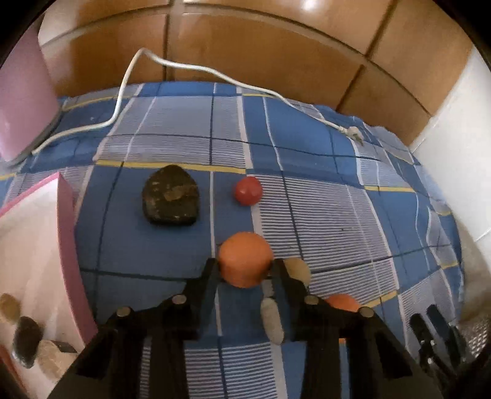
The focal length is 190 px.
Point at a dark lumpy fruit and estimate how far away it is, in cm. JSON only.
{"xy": [171, 196], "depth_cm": 13.2}
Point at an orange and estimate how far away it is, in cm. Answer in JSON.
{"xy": [245, 255], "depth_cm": 11.5}
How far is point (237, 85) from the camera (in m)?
0.268
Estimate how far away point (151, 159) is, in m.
0.174
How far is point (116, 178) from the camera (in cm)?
15.2
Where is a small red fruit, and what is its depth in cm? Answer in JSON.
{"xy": [249, 190], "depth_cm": 16.3}
